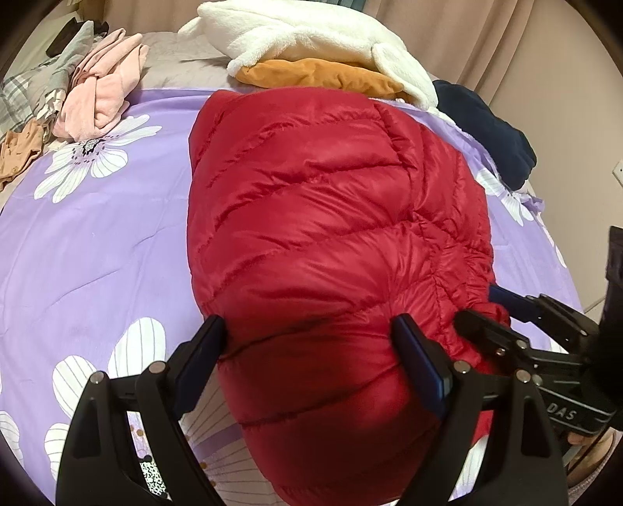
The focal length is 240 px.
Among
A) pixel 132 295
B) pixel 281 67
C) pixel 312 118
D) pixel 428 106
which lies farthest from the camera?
pixel 428 106

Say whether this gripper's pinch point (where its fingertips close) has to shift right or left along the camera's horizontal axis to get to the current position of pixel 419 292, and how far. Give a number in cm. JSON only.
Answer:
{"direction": "right", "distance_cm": 5.8}

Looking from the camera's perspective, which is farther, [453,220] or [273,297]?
[453,220]

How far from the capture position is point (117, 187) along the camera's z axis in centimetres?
21.9

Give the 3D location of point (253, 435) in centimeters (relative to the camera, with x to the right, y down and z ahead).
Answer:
(-2.9, 8.8, 9.0)

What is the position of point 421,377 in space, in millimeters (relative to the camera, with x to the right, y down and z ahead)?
(41, 46, 75)

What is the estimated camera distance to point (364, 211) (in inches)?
4.30

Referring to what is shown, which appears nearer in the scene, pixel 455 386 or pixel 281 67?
pixel 455 386

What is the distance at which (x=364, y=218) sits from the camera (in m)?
0.109

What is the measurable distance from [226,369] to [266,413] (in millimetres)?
29

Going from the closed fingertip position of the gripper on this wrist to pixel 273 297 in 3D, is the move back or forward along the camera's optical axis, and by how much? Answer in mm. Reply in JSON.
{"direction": "back", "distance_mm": 36}

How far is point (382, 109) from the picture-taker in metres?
0.129

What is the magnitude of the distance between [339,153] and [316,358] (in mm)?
95

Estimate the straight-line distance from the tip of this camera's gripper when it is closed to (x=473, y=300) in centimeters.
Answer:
10.8

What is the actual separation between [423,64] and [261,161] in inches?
52.32

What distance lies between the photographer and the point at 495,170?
1.387 ft

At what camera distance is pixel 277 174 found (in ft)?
0.353

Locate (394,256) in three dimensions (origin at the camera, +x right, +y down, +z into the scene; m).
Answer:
(0.039, 0.001, 0.110)

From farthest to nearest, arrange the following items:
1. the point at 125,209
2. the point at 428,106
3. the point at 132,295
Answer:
the point at 428,106 > the point at 125,209 > the point at 132,295

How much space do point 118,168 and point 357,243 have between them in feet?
1.111

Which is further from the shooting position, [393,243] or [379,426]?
[393,243]

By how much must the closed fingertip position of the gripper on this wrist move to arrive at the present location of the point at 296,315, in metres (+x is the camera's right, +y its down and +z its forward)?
(-0.006, -0.011, -0.038)

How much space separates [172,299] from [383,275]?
0.538 feet

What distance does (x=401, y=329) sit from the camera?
0.313 ft

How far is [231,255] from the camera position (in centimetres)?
10.5

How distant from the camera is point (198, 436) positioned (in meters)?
0.117

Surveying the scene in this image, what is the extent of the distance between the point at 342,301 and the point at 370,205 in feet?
0.154
